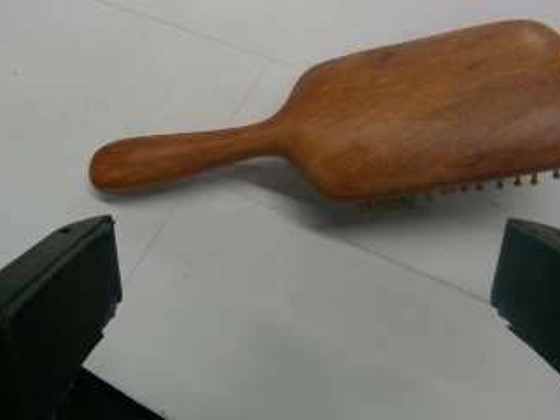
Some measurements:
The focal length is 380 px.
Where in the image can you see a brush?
column 387, row 112
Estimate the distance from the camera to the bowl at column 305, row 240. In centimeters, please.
No bowl in view
